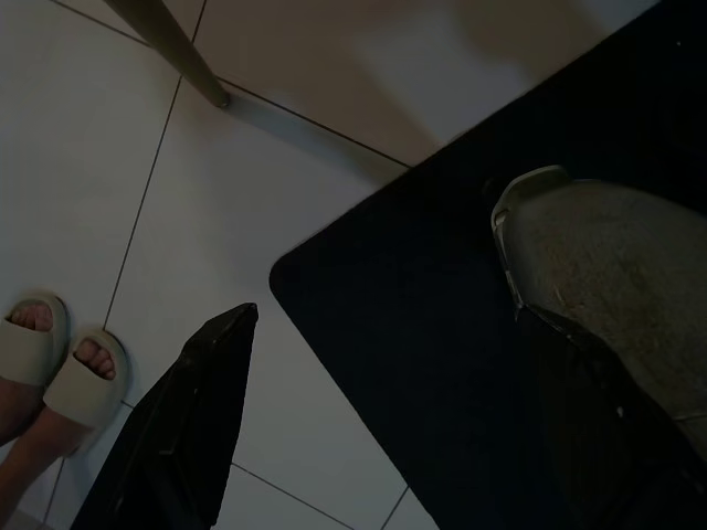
Input: Am I right that point x=166, y=86 is closer to the camera than point x=303, y=449, or not? Return a boolean.
Output: true
Input: what is distance of point x=175, y=305 to the camera
Output: 577 millimeters
Input: Can you measure point x=303, y=449 to point x=175, y=305?
Output: 257 millimeters
Input: Let me know how far beyond point x=517, y=83 point x=409, y=334 sits along the viewing direction.
Output: 71 millimeters
Input: At what distance from the camera does point x=37, y=407 appear?
Output: 579 millimeters
Input: Let me know the depth of point x=352, y=501.
Output: 607 millimeters
